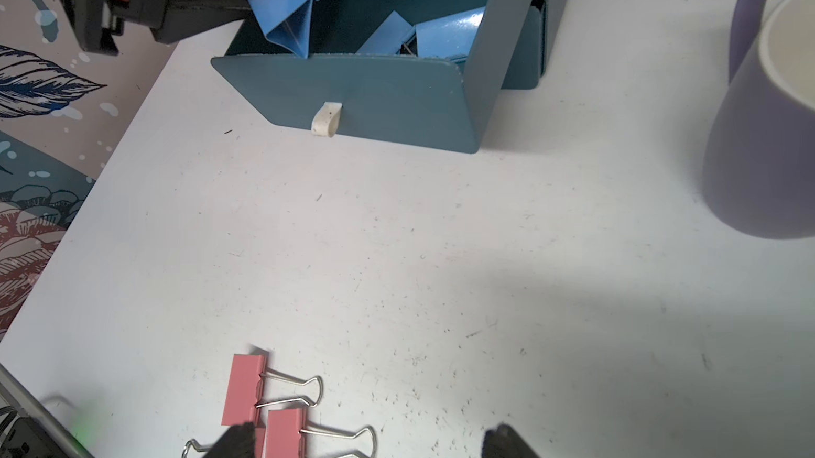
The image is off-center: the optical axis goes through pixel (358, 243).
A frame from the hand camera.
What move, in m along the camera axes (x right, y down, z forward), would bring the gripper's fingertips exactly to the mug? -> (0.181, -0.080, 0.062)
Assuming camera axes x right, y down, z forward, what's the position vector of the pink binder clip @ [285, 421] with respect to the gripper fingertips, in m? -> (-0.059, 0.074, 0.165)
